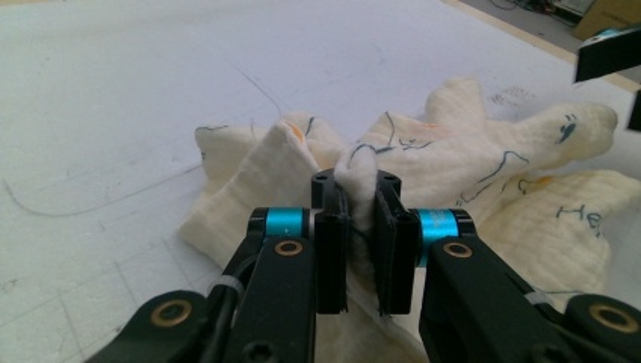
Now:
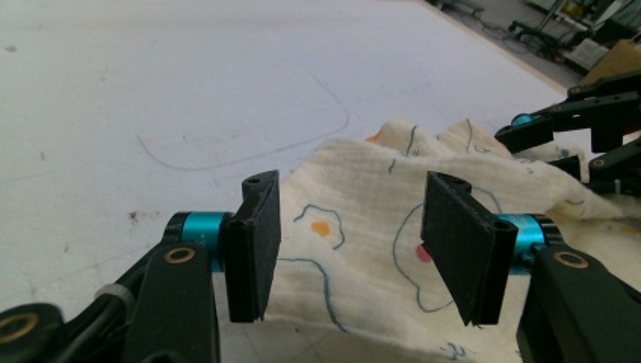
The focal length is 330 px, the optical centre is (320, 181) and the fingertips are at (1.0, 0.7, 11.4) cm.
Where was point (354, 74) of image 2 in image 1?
[292, 63]
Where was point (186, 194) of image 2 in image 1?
[59, 248]
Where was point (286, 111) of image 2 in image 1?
[203, 120]
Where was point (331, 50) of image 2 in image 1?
[267, 38]
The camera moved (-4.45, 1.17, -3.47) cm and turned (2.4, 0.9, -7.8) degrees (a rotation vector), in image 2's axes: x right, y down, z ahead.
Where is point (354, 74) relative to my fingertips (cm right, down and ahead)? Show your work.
Match in image 1: (292, 63)
Lens distortion: small
With the camera's turn undone = (292, 63) rotated by (-2.4, -0.9, 7.8) degrees = (302, 75)
Shift in x = 302 - 354 = -52 px
Pixels from centre = 302 - 320 = -18 px
Depth = (focal length * move right - pixels from centre * move ahead) / shift = (330 * (-4.45) - (-18) * (-3.47)) / (-52) = (-1468.5 - 62.46) / (-52) = -1530.96 / (-52) = 29.4 cm
Right of the camera = (x - centre x) * depth / focal length = (354 - 320) * 29.4 / 330 = 3.0 cm
Down from the camera = (y - centre y) * depth / focal length = (74 - 181) * 29.4 / 330 = -9.5 cm
Offset = (right, down, depth) - fingertips = (3.0, -9.5, 29.4) - (1.0, 0.7, 11.4) = (2.0, -10.2, 18.0) cm
Between the fingers? no
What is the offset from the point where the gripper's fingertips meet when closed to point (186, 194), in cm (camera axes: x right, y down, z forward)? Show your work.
Match in image 1: (59, 248)
Lens distortion: small
With the camera's turn undone = (59, 248) rotated by (-2.4, -0.9, 7.8) degrees = (41, 226)
Shift in x = 41 - 186 = -145 px
Pixels from centre = 41 - 320 = -279 px
Depth = (focal length * move right - pixels from centre * move ahead) / shift = (330 * (-4.45) - (-279) * (-3.47)) / (-145) = (-1468.5 - 968.13) / (-145) = -2436.63 / (-145) = 16.8 cm
Right of the camera = (x - centre x) * depth / focal length = (186 - 320) * 16.8 / 330 = -6.8 cm
Down from the camera = (y - centre y) * depth / focal length = (194 - 181) * 16.8 / 330 = 0.7 cm
Offset = (right, down, depth) - fingertips = (-6.8, 0.7, 16.8) - (1.0, 0.7, 11.4) = (-7.8, 0.0, 5.4) cm
Between the fingers? no
